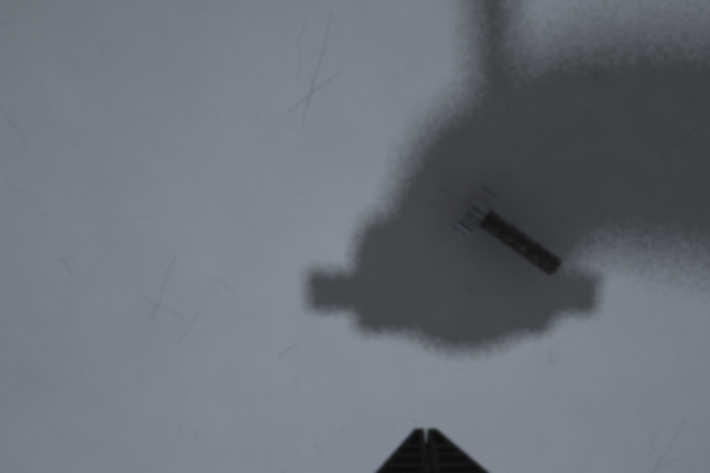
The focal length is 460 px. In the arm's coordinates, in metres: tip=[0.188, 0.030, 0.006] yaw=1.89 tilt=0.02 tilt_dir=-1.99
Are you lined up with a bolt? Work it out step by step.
Bolt: pixel (501, 229)
Spot straight below the gripper: (419, 359)
Offset right in the picture ≈ 0.028 m
Offset up in the picture ≈ 0.060 m
Picture right, in the arm's axes = (cos(yaw), sin(yaw)) = (cos(1.89), sin(1.89)) = (-0.314, 0.949)
Picture up, in the arm's axes = (-sin(yaw), cos(yaw)) = (-0.949, -0.314)
Move = offset right · picture right + offset up · picture up = 0.028 · (-0.314, 0.949) + 0.060 · (-0.949, -0.314) = (-0.066, 0.008) m
New position = tip + move = (0.188, 0.030) + (-0.066, 0.008) = (0.122, 0.038) m
Length of the move = √((-0.066)² + 0.008²) = 0.066 m
Lined up (within 0.02 m)? 0.066 ≥ 0.02, so no
